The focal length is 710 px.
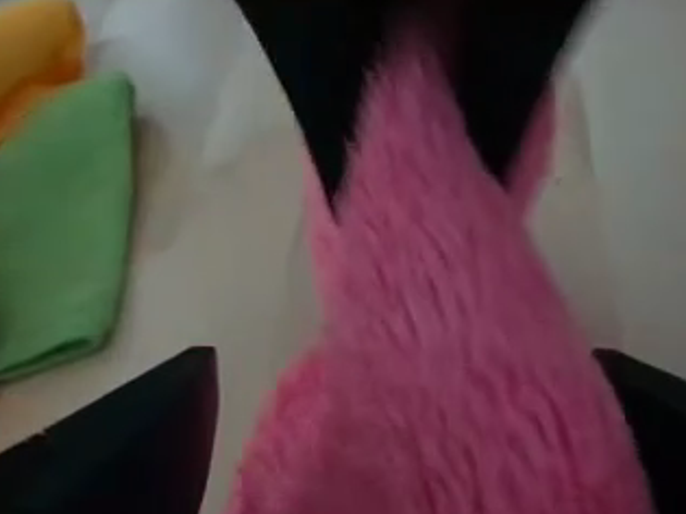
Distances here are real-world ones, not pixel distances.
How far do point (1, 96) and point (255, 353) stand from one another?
18.9cm

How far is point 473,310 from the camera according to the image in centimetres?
8.6

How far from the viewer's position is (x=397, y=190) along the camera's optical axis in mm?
98

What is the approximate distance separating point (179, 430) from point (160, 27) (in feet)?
0.984

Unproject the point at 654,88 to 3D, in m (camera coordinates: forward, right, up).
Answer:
(0.211, 0.094, 0.051)

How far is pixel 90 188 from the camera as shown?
10.35 inches

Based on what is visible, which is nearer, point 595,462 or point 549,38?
point 595,462

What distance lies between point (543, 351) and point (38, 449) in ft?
0.183

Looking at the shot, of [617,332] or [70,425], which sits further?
[617,332]

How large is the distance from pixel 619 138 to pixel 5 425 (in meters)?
0.200

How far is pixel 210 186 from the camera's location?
25.1 centimetres

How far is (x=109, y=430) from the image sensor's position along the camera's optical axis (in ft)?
0.244

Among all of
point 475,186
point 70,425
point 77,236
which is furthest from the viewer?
point 77,236

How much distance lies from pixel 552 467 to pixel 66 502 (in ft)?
0.162

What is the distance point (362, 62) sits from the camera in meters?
0.110

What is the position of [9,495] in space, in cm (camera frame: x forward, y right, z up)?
(6.1, -2.9, -2.1)

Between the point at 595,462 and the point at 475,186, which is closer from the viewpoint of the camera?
the point at 595,462

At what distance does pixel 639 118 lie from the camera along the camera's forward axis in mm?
205

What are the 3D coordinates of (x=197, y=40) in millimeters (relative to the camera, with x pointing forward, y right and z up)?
(325, -67, 99)

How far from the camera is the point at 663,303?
16.5cm

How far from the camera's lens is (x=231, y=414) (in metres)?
0.186

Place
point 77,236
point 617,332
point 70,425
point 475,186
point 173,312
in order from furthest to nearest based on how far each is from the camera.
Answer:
point 77,236 → point 173,312 → point 617,332 → point 475,186 → point 70,425

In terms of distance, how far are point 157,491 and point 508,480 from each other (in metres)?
0.040
